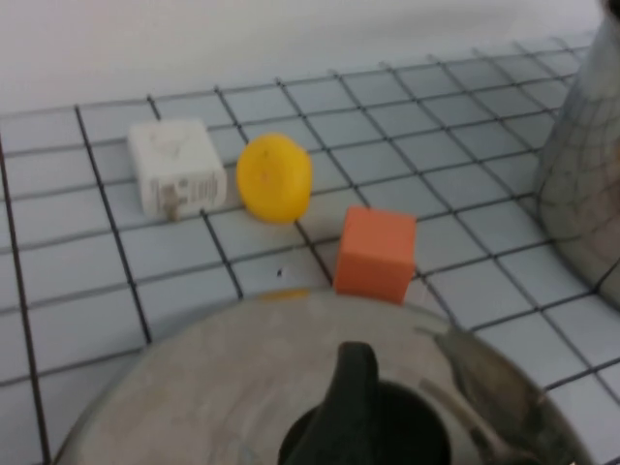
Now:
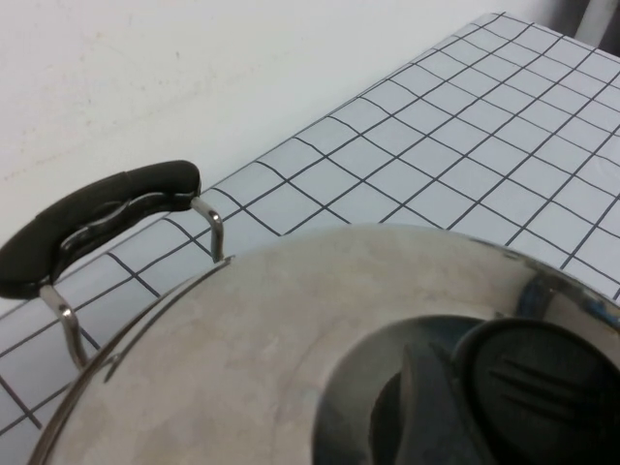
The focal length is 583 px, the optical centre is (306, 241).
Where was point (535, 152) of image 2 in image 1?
out of view
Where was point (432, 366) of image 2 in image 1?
on the gripper
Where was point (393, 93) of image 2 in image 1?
out of view
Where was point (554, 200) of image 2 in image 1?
out of view
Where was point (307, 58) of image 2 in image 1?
out of view
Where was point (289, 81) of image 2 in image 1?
out of view
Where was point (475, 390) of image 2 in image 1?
moved
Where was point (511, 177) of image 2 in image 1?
out of view
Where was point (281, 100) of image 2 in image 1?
out of view
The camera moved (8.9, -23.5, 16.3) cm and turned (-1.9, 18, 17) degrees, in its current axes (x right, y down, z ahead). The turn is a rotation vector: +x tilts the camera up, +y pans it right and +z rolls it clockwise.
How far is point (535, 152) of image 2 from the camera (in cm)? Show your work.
Same point in image 1: out of view, so can't triangulate
Depth by eye ≈ 60.6 cm
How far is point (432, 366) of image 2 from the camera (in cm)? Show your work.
Same point in image 1: it moves with the camera, so can't triangulate
Depth by eye ≈ 9.9 cm
